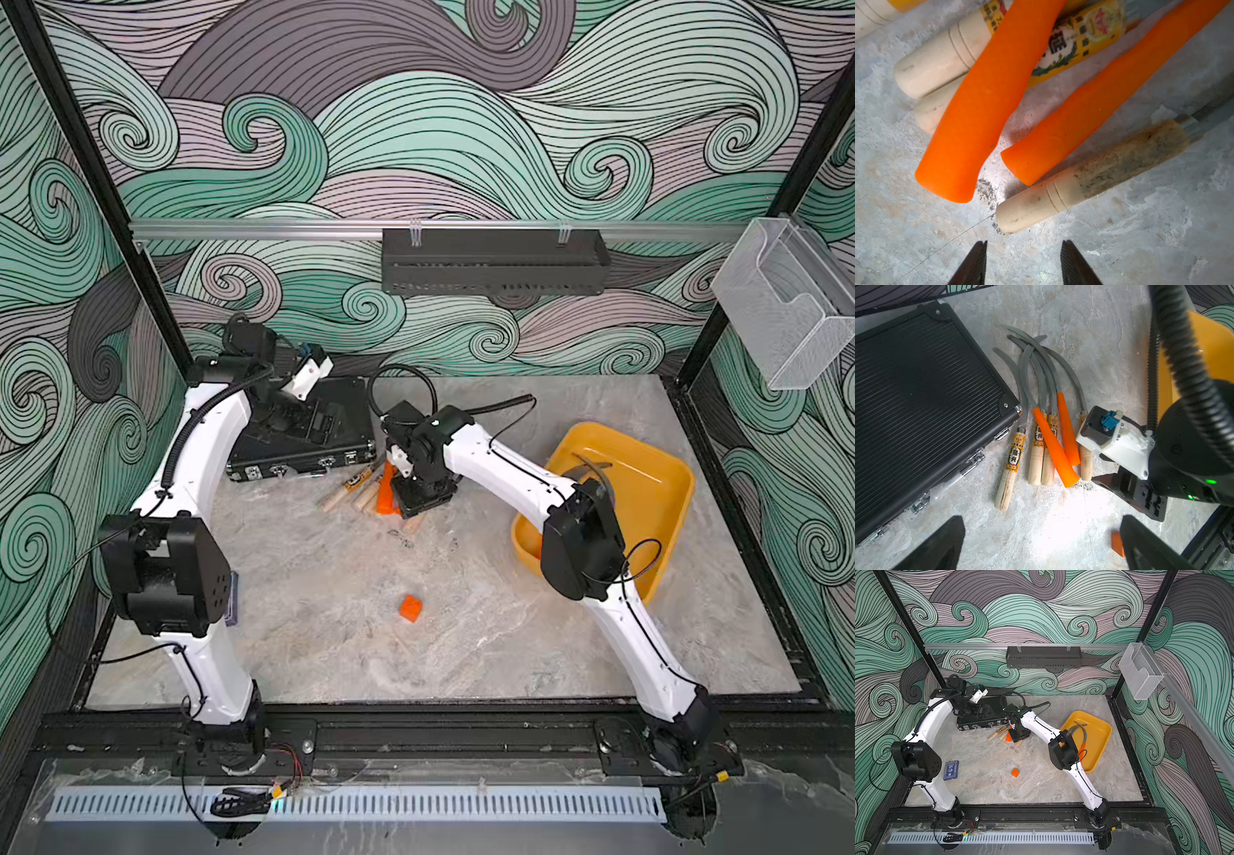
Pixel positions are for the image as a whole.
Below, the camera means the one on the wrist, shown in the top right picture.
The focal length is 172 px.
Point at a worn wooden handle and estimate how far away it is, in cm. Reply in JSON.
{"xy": [1096, 173], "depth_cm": 10.5}
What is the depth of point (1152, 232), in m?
0.135
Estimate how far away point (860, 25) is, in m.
0.103
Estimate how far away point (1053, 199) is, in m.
0.112
